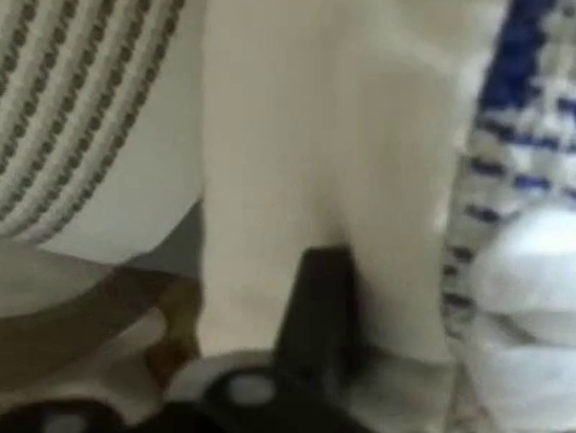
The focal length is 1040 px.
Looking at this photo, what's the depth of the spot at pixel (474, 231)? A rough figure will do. roughly 5 inches
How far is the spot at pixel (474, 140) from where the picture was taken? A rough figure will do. roughly 5 inches
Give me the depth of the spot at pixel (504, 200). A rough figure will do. roughly 5 inches
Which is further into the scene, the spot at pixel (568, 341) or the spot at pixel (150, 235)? the spot at pixel (150, 235)
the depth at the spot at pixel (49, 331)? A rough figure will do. roughly 13 inches
